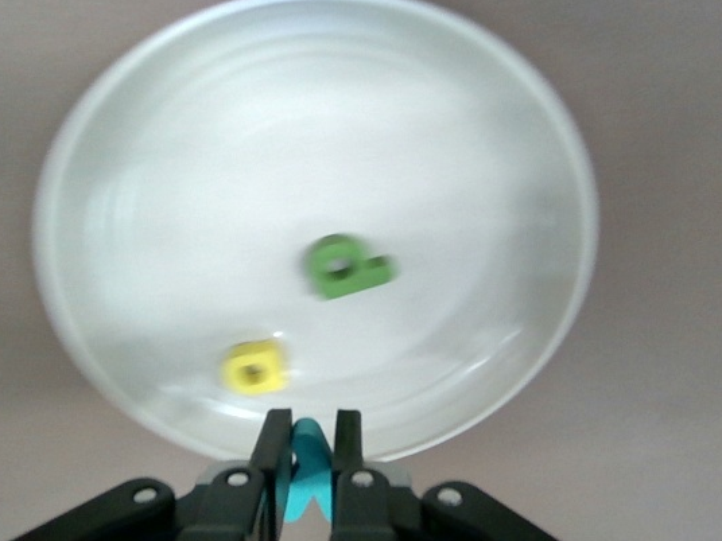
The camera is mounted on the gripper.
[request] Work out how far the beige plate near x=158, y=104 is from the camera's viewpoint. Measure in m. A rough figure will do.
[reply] I'd estimate 0.17 m.
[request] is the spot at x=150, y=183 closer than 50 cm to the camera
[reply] yes
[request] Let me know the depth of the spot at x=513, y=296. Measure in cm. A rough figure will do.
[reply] It's about 22 cm away.
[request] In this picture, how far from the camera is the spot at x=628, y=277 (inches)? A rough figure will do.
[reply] I'd estimate 9 in.
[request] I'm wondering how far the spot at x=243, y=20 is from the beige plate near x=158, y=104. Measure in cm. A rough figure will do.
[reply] Just about 4 cm.
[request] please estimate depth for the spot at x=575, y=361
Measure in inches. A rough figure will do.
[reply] It's roughly 10 in from the lens.
